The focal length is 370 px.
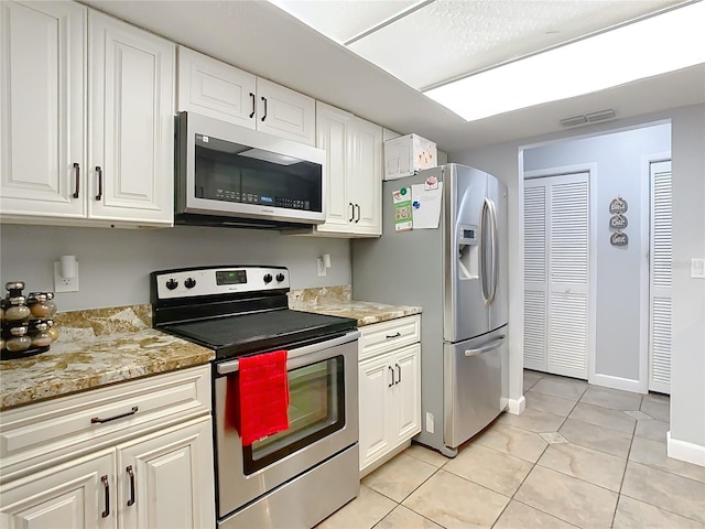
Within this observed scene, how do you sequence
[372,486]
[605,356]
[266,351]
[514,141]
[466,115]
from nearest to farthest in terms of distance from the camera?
[266,351] < [372,486] < [466,115] < [514,141] < [605,356]

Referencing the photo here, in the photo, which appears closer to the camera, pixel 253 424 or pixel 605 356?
pixel 253 424

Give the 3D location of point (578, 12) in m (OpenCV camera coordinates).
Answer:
(0.91, -1.02, 1.50)

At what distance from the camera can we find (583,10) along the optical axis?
149 cm

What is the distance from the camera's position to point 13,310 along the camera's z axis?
4.00 ft

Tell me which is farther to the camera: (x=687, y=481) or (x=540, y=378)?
(x=540, y=378)

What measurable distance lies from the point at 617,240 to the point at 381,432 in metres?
2.83

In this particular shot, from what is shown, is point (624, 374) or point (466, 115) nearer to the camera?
point (466, 115)

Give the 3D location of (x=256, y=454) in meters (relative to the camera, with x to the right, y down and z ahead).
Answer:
(-0.38, 0.76, 1.48)

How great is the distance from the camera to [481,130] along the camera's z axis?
2.69m

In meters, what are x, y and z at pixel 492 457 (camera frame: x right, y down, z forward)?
(0.87, 1.19, 2.29)

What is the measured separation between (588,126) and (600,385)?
7.87 ft

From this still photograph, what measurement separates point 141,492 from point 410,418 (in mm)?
1556

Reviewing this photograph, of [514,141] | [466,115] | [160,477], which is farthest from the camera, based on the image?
[514,141]

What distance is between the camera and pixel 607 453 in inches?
91.6

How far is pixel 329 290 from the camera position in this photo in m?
2.61

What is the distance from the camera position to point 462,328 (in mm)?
2299

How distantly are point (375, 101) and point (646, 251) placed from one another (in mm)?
2808

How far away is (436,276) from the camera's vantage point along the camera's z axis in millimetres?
2285

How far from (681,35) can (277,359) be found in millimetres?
2238

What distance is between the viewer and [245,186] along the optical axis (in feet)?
5.66

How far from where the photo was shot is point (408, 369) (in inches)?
90.8

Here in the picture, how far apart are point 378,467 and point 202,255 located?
5.18ft
